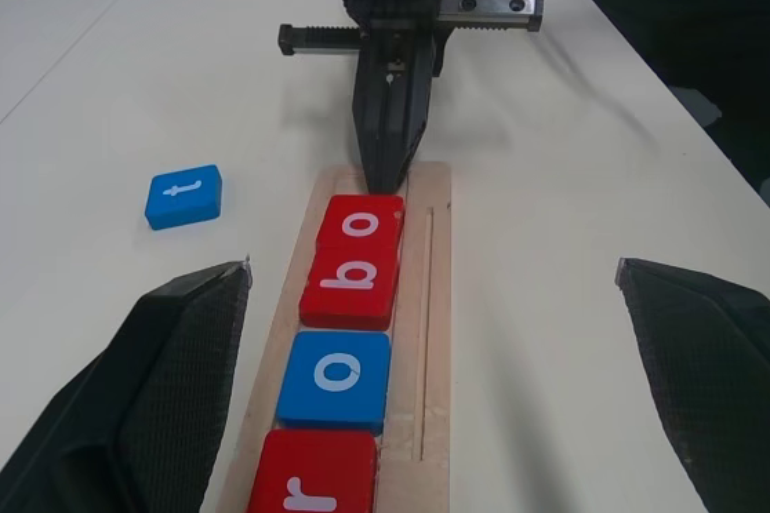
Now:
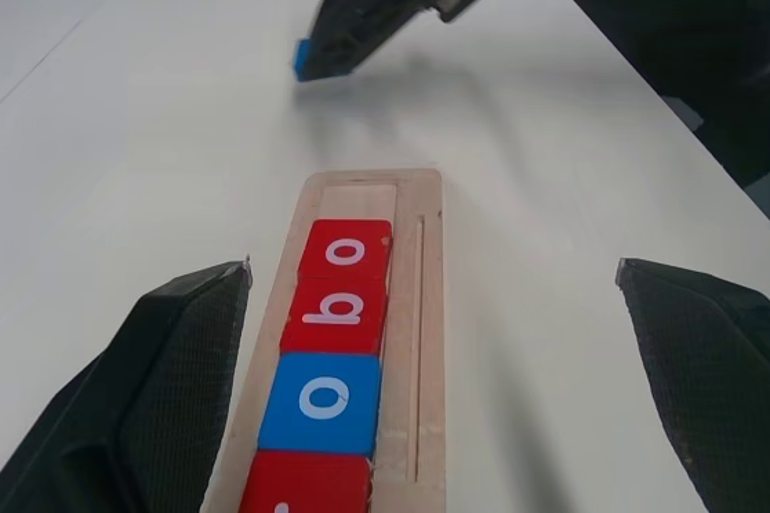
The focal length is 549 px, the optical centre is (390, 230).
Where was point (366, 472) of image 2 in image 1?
[373, 450]
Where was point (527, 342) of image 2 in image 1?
[531, 330]
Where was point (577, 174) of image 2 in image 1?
[584, 168]
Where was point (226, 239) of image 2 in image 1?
[242, 229]
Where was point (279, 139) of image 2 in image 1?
[293, 133]
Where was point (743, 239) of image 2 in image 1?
[746, 232]
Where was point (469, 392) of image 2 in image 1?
[474, 377]
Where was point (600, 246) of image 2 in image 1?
[605, 238]
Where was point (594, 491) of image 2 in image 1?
[591, 472]
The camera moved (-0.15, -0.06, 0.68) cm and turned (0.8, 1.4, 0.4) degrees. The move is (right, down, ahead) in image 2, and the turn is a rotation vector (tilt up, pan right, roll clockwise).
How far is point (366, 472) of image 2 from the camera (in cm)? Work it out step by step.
Match in image 1: (373, 450)
Lens distortion: small
Without the rotation = (373, 450) rotated by (-0.8, -1.4, -0.4) degrees = (361, 459)
Parallax in y = 459 − 472 = -13 px
Pixels from centre = 459 − 230 = 229 px
Depth = (focal length × move down − pixels from centre × move ahead) ÷ parallax = (549 × (-0.06) − 229 × 0.68) ÷ (-13) = (-32.94 − 155.72) ÷ (-13) = -188.66 ÷ (-13) = 14.5 cm
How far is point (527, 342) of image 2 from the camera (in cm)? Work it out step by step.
Match in image 1: (531, 330)
Lens distortion: small
Without the rotation = (531, 330) rotated by (-0.8, -1.4, -0.4) degrees = (518, 336)
Parallax in x = 518 − 527 = -9 px, too small to triangulate
Depth ≈ 17.4 cm
